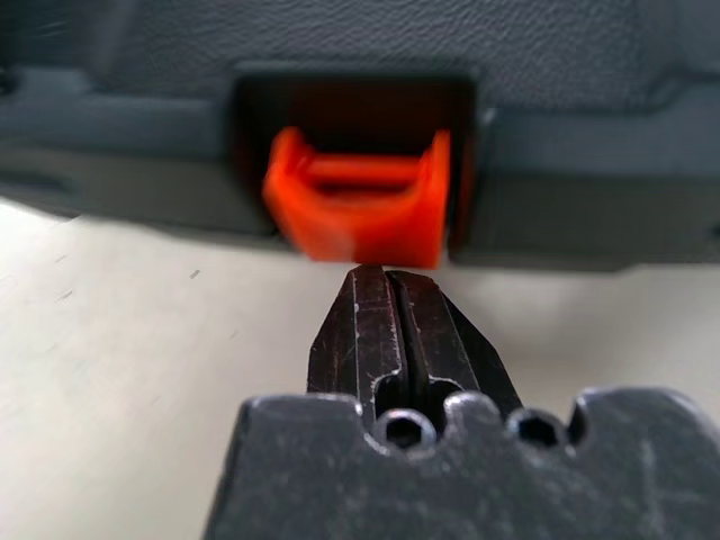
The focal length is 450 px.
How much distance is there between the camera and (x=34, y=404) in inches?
4.58

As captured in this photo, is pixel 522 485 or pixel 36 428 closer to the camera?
pixel 522 485

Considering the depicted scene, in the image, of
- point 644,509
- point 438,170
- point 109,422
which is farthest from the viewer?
point 109,422

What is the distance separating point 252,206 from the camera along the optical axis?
7.2 centimetres

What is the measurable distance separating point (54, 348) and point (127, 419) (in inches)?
1.19

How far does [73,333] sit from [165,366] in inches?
1.17

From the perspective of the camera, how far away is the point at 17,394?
0.118m

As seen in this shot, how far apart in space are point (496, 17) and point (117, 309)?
0.112 metres

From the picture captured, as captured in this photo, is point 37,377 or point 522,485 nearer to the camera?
point 522,485

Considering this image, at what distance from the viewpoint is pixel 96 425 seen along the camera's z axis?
0.370 feet

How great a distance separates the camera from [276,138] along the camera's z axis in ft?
0.214

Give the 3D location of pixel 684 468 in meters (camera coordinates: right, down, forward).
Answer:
(0.034, 0.020, 0.045)

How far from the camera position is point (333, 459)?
0.163ft

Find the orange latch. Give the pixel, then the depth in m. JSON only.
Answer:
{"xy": [358, 209], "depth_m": 0.069}

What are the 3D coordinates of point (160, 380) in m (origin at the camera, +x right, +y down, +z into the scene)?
(-0.050, 0.029, 0.113)

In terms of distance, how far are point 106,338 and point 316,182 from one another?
0.280 feet

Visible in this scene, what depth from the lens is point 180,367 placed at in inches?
4.46

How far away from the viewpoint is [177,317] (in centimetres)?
11.7
